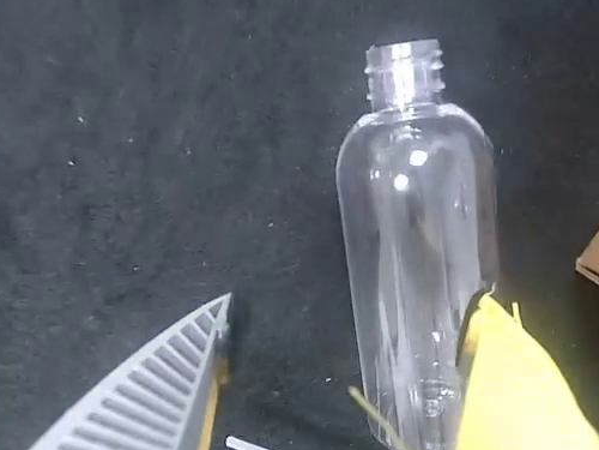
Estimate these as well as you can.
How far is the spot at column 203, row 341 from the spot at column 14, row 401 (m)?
Around 0.103 metres, point to point.
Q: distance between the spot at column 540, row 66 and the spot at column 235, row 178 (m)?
0.096 metres or so.
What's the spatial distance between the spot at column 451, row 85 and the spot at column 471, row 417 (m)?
Around 0.102 metres, point to point.
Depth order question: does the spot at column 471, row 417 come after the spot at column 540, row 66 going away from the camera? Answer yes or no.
No
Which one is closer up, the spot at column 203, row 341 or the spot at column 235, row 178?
The spot at column 203, row 341 is closer.
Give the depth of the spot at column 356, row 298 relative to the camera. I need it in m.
Looks like 0.170 metres.
